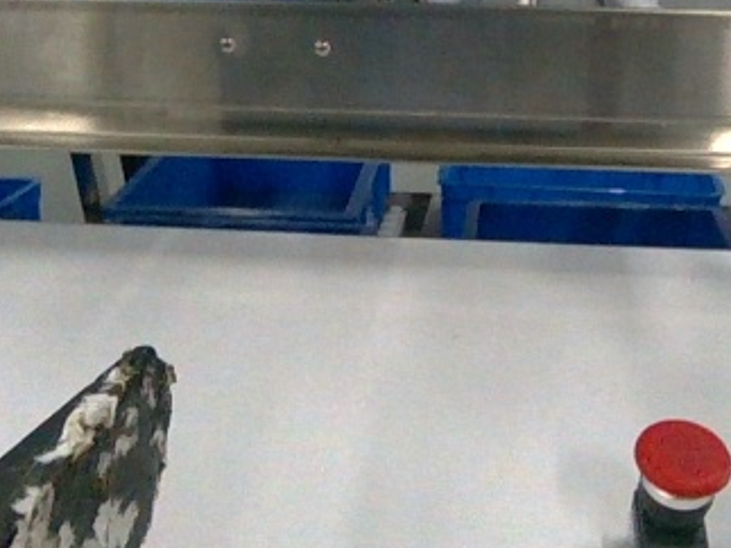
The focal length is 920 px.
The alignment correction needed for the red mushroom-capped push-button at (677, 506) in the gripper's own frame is 0.070 m right and 0.227 m down.
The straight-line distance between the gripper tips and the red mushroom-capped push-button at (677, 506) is 0.287 m.
